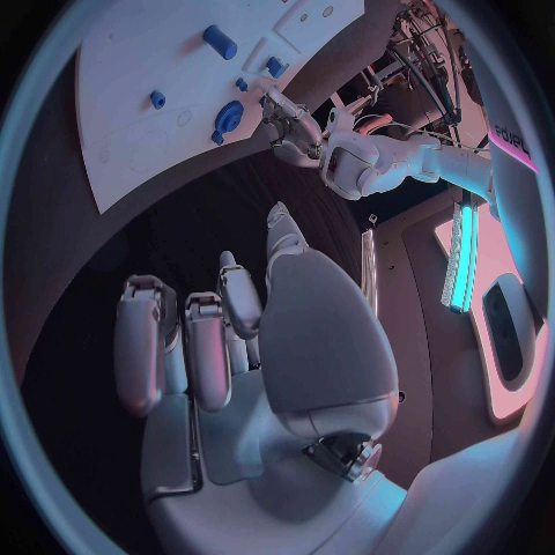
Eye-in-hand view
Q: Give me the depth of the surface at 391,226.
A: 2.06 m.
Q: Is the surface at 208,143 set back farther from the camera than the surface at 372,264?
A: No.
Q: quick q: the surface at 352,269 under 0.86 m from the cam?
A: No.
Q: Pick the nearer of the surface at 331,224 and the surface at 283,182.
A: The surface at 283,182.
